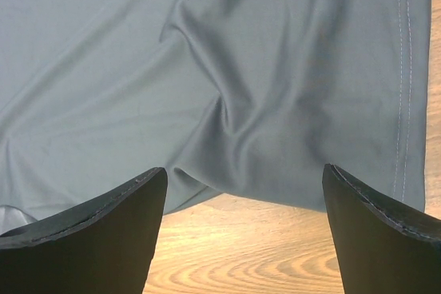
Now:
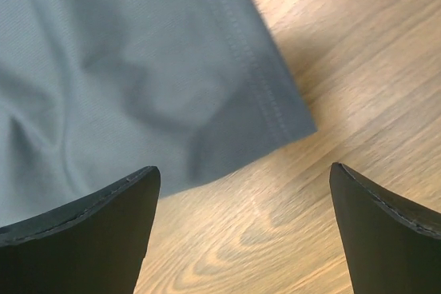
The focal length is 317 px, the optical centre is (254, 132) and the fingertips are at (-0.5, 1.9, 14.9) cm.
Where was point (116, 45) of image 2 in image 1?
[321, 96]
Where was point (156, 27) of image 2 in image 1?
[354, 99]
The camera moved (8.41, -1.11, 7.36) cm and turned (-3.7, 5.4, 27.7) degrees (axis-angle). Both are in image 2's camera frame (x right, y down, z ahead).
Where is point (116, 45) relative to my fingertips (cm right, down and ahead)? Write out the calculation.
Match in image 1: (321, 96)
Lens distortion: small
Corrected for the turn = (321, 96) rotated by (3.7, -5.4, -27.7) degrees = (263, 56)
Shift in x = 263 − 116 = 147 px
Pixels from centre = 263 − 254 = 9 px
Depth = (focal length × move right − pixels from centre × move ahead) ÷ shift = (317 × 8.41 − 9 × 7.36) ÷ 147 = (2665.97 − 66.24) ÷ 147 = 2599.73 ÷ 147 = 17.7 cm
Right of the camera = (x − centre x) × depth ÷ focal length = (116 − 254) × 17.7 ÷ 317 = -7.7 cm
Down from the camera = (y − centre y) × depth ÷ focal length = (45 − 132) × 17.7 ÷ 317 = -4.9 cm
From the fingertips = (right, down, depth) − fingertips = (-7.7, -4.9, 17.7) − (-0.5, 1.9, 14.9) = (-7.2, -6.8, 2.8) cm
Between the fingers? no
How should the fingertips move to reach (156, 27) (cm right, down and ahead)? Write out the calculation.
Match in image 1: (354, 99)
Lens distortion: small
Corrected for the turn = (354, 99) rotated by (3.7, -5.4, -27.7) degrees = (293, 44)
Shift in x = 293 − 156 = 137 px
Pixels from centre = 293 − 254 = 39 px
Depth = (focal length × move right − pixels from centre × move ahead) ÷ shift = (317 × 8.41 − 39 × 7.36) ÷ 137 = (2665.97 − 287.04) ÷ 137 = 2378.93 ÷ 137 = 17.4 cm
Right of the camera = (x − centre x) × depth ÷ focal length = (156 − 254) × 17.4 ÷ 317 = -5.4 cm
Down from the camera = (y − centre y) × depth ÷ focal length = (27 − 132) × 17.4 ÷ 317 = -5.8 cm
From the fingertips = (right, down, depth) − fingertips = (-5.4, -5.8, 17.4) − (-0.5, 1.9, 14.9) = (-4.9, -7.7, 2.5) cm
Between the fingers? no
